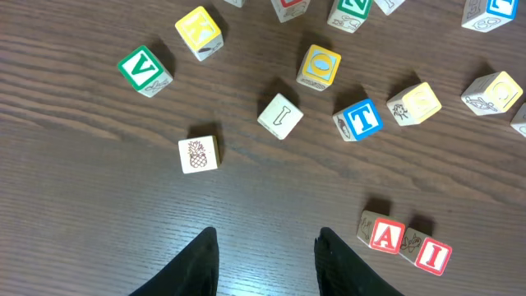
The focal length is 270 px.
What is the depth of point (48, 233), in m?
0.256
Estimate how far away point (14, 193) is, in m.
0.253
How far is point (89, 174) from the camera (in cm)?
25.8
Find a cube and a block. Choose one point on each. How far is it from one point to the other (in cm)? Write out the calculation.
Cube: at (494, 93), depth ≈ 25.4 cm
Block: at (198, 29), depth ≈ 23.3 cm
Offset across the image ≈ 28.3 cm
Depth offset = 25.4 − 23.3 = 2.1 cm
Straight-line distance = √(offset across the image² + depth offset²) = √(28.3² + 2.1²) = 28.4 cm
